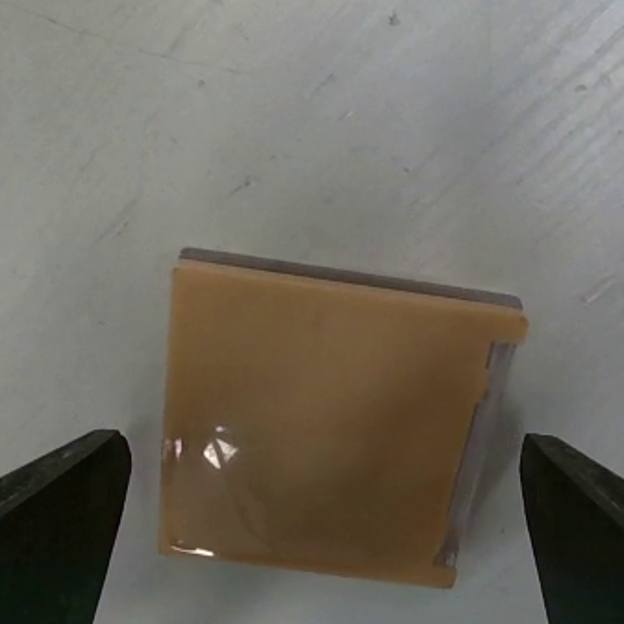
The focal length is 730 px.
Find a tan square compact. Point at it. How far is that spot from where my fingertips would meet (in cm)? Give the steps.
Where the fingertips would meet: at (321, 451), depth ≈ 14.9 cm
Tan square compact: at (334, 395), depth ≈ 14.7 cm
Forward = object depth - fingertip depth = 14.7 - 14.9 = -0.2 cm
Right of the fingertips ≈ 0.3 cm
Down from the fingertips ≈ -1.2 cm
Distance = sqrt(forward^2 + right^2 + down^2) = sqrt((-0.2)^2 + 0.3^2 + (-1.2)^2) = 1.3 cm
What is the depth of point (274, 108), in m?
0.130
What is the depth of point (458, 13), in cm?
12.3
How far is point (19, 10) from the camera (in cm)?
12.3
